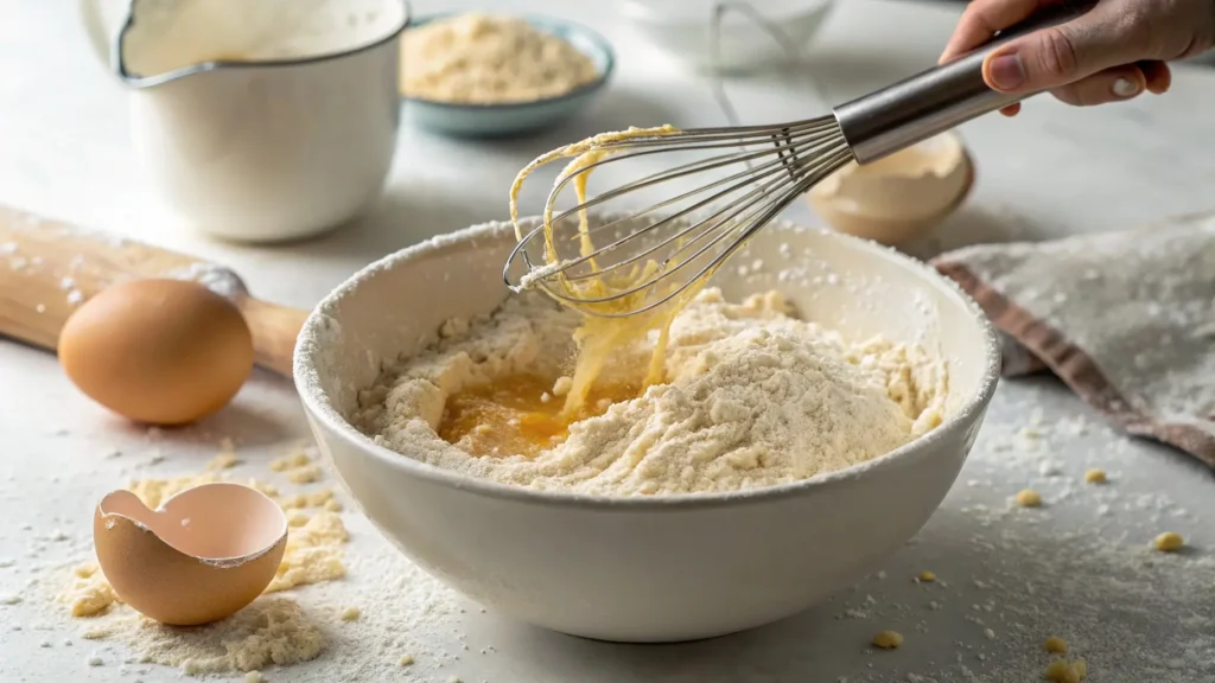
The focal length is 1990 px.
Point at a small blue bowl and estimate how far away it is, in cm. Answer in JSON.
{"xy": [515, 110], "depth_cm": 86.7}
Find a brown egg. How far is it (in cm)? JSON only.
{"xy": [158, 350], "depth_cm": 65.1}
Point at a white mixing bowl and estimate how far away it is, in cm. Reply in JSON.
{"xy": [646, 535], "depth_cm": 50.7}
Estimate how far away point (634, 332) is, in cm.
60.5
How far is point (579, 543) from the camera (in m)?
0.510
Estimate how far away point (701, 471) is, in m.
0.545
